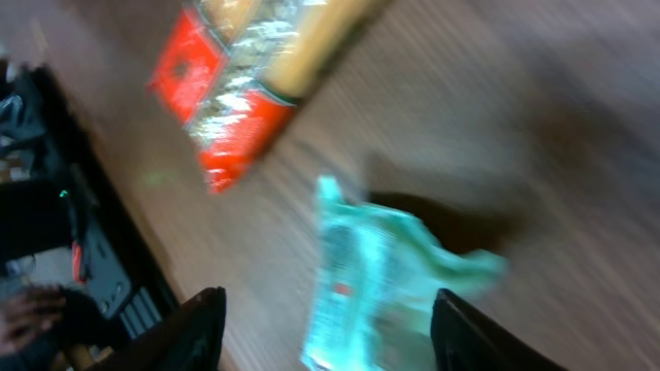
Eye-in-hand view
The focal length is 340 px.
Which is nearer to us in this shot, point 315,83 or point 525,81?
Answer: point 525,81
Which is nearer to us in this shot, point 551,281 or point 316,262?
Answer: point 551,281
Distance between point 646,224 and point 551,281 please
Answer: around 3.7 cm
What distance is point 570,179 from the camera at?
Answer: around 12.5 cm
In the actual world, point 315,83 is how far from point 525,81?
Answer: around 9.6 cm
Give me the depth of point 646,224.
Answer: around 11.6 cm
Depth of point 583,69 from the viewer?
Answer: around 11.7 cm
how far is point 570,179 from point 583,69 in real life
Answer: around 4.0 cm
